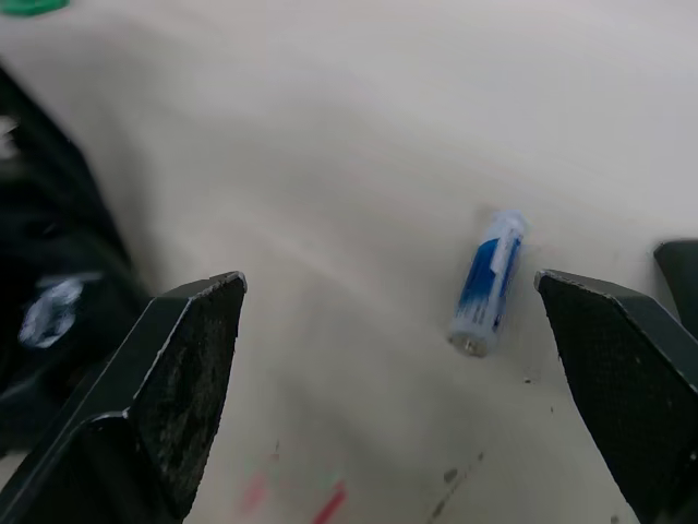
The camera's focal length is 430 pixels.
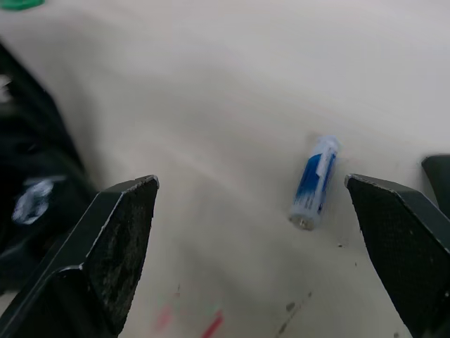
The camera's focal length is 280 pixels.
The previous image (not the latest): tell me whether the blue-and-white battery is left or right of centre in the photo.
right
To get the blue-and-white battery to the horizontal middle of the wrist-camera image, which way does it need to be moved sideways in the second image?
left
